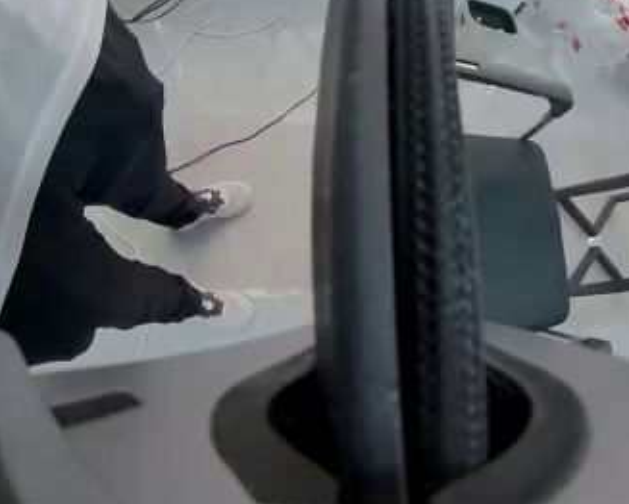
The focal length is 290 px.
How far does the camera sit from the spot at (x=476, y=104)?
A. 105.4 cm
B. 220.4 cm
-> A
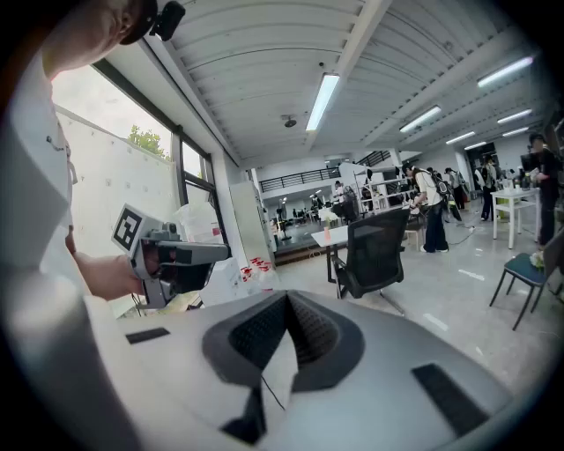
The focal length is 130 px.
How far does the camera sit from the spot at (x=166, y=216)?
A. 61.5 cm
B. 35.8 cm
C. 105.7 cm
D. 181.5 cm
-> C
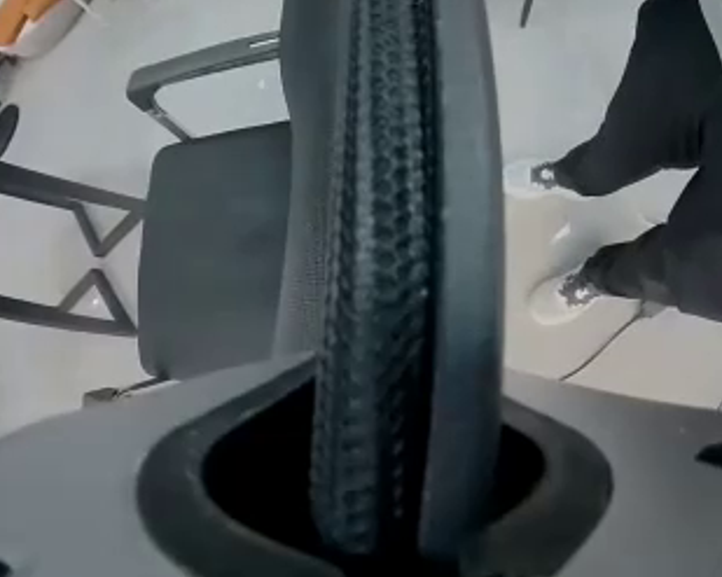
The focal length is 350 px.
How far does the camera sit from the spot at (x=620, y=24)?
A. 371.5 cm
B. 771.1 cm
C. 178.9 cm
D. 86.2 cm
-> D
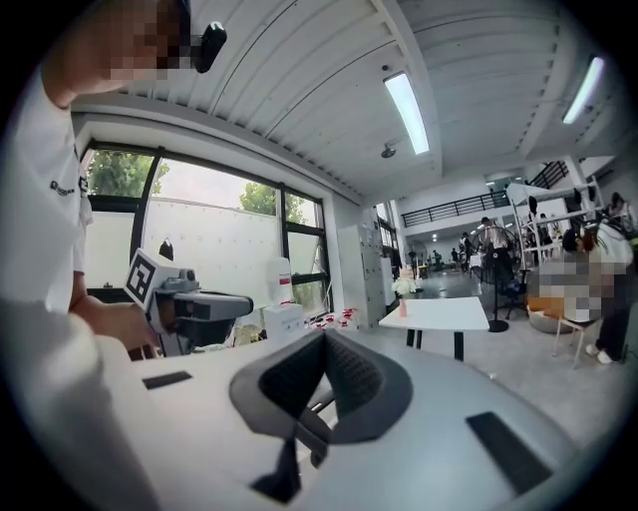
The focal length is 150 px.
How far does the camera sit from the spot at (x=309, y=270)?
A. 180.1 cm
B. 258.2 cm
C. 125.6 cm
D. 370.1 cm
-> B
